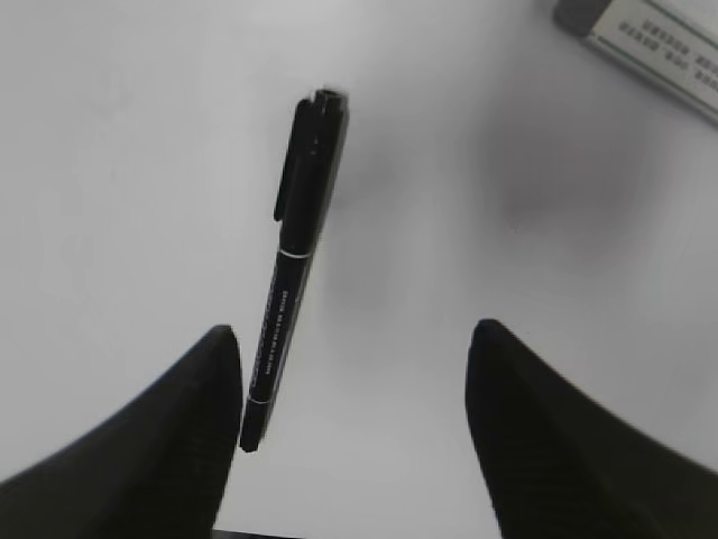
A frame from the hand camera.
Q: Which has the larger distance to the camera, the spot at pixel column 463, row 154 or the spot at pixel column 219, row 305?
A: Measured from the camera, the farther of the spot at pixel column 463, row 154 and the spot at pixel column 219, row 305 is the spot at pixel column 219, row 305.
Q: Which has the larger distance to the camera, the spot at pixel column 603, row 487 or the spot at pixel column 291, row 361?
A: Measured from the camera, the farther of the spot at pixel column 603, row 487 and the spot at pixel column 291, row 361 is the spot at pixel column 291, row 361.
Q: Which has the larger distance to the camera, the spot at pixel column 386, row 197 or the spot at pixel column 399, row 410?
A: Measured from the camera, the farther of the spot at pixel column 386, row 197 and the spot at pixel column 399, row 410 is the spot at pixel column 399, row 410.
Q: How far from the spot at pixel column 386, row 197 is the spot at pixel column 399, row 410? No need to be exact.
A: The actual distance between the spot at pixel column 399, row 410 and the spot at pixel column 386, row 197 is close to 8cm.
Q: dist the spot at pixel column 219, row 305 to the spot at pixel column 291, row 361? No need to be exact.
A: The 3D distance between the spot at pixel column 219, row 305 and the spot at pixel column 291, row 361 comes to 3cm.
Q: depth of the spot at pixel column 178, row 27
No need to be exact.
A: The spot at pixel column 178, row 27 is at a depth of 15cm.
Q: How far off is the spot at pixel column 463, row 154 from the spot at pixel column 603, row 487? No need to be exact.
A: Measured in 3D, the distance from the spot at pixel column 603, row 487 to the spot at pixel column 463, row 154 is 10cm.
